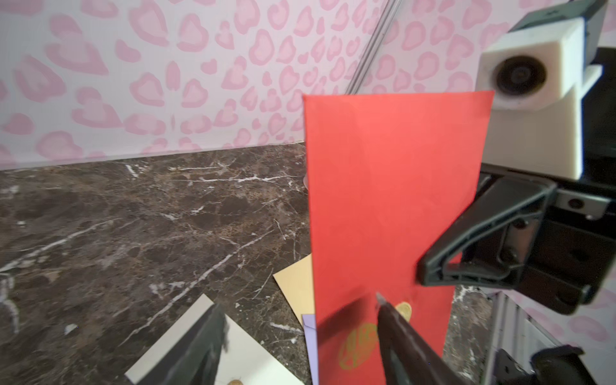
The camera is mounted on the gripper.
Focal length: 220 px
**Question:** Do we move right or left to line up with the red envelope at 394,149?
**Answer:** right

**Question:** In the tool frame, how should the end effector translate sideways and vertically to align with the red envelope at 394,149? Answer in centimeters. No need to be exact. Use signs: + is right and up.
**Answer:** (4, 6)

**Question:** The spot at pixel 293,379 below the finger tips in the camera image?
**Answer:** yes

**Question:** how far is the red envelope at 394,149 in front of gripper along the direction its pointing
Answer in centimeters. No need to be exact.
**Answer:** 2

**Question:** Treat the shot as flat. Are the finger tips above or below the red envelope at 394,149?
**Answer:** below

